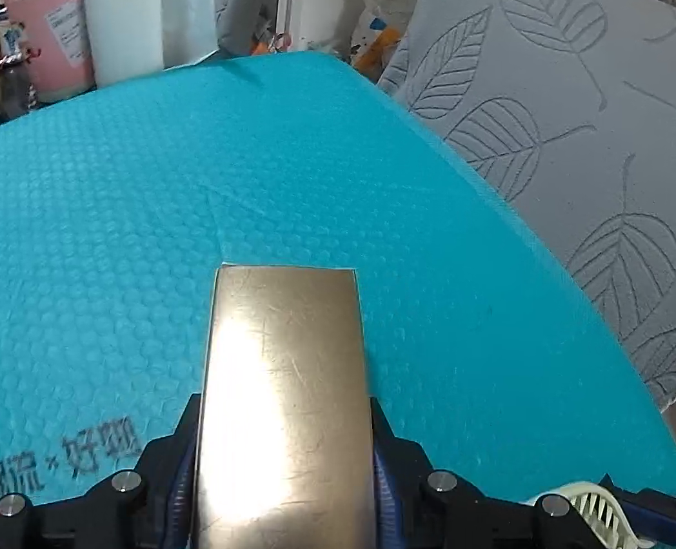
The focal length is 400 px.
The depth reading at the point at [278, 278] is 11.5 cm.
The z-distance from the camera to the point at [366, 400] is 9.7 cm.
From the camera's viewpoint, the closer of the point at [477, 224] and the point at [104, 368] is the point at [104, 368].
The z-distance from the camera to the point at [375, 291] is 16.9 cm.
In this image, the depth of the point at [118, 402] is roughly 11.8 cm.
